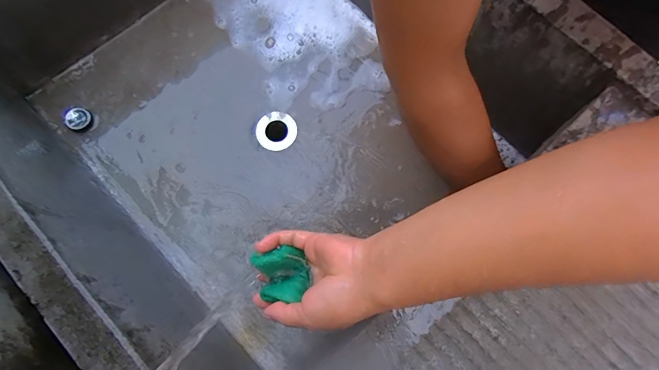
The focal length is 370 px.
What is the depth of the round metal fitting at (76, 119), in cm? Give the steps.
Opposite edges: (63, 119), (94, 119)
Real size: about 4.4 cm
Apparent size = 94 - 63 = 31 px
Distance from the camera = focal length * real size / apparent size = 370 * 4.4 / 31 = 52.5 cm
